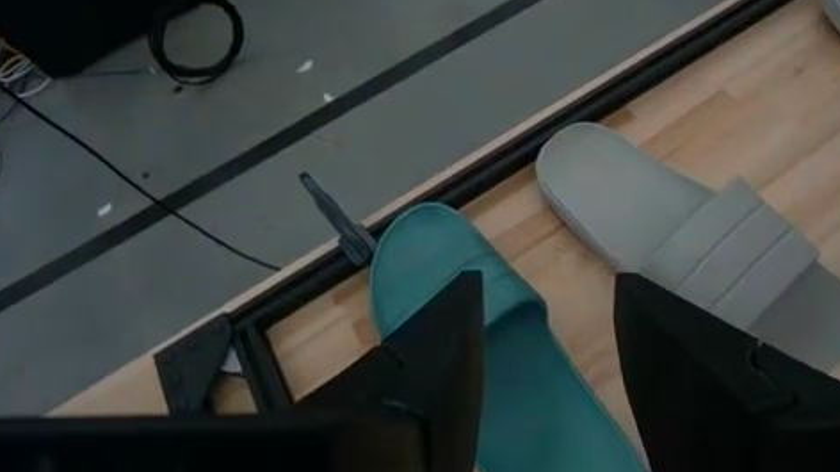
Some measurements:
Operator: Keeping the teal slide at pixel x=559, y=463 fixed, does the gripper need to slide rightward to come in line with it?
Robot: yes
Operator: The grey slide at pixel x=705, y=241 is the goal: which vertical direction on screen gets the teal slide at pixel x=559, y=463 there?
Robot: up
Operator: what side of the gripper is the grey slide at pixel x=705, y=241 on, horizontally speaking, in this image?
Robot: right
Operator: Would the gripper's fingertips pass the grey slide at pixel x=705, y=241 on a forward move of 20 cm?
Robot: no
